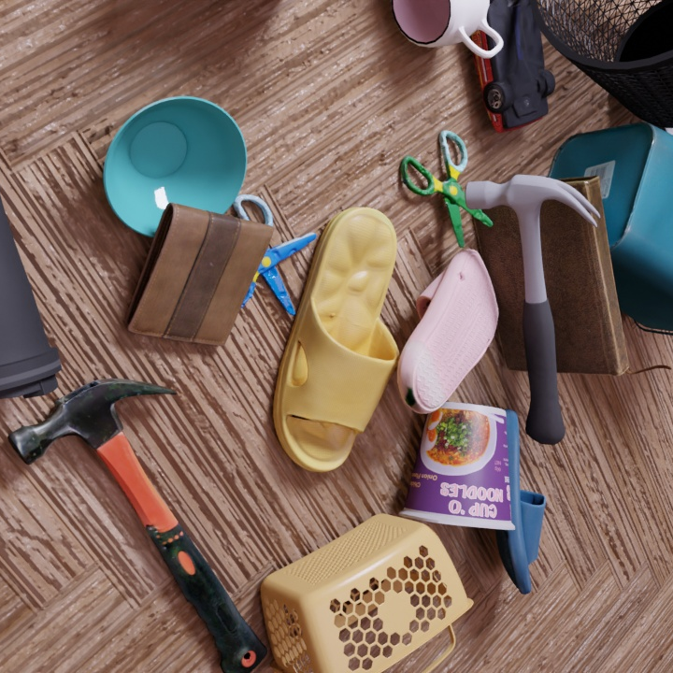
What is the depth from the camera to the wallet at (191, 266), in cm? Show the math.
Opposite edges: (219, 213), (177, 340)
True size parallel to the image plane ~ 11.5 cm
Size in pixels = sqrt((219 - 177)**2 + (340 - 213)**2) = 134 px
Focal length ~ 860 px
Distance = focal length * true size / size in pixels = 860 * 11.5 / 134 = 73.8 cm
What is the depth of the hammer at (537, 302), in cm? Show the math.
Opposite edges: (488, 181), (558, 443)
True size parallel to the image plane ~ 28.3 cm
Size in pixels = sqrt((558 - 488)**2 + (443 - 181)**2) = 271 px
Distance = focal length * true size / size in pixels = 860 * 28.3 / 271 = 89.8 cm
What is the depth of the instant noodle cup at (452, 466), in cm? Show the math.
Opposite edges: (458, 402), (458, 526)
True size parallel to the image plane ~ 13.1 cm
Size in pixels = 526 - 402 = 124 px
Distance = focal length * true size / size in pixels = 860 * 13.1 / 124 = 90.9 cm
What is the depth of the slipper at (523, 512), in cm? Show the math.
Opposite edges: (507, 409), (527, 593)
True size parallel to the image plane ~ 20.9 cm
Size in pixels = sqrt((527 - 507)**2 + (593 - 409)**2) = 185 px
Distance = focal length * true size / size in pixels = 860 * 20.9 / 185 = 97.2 cm
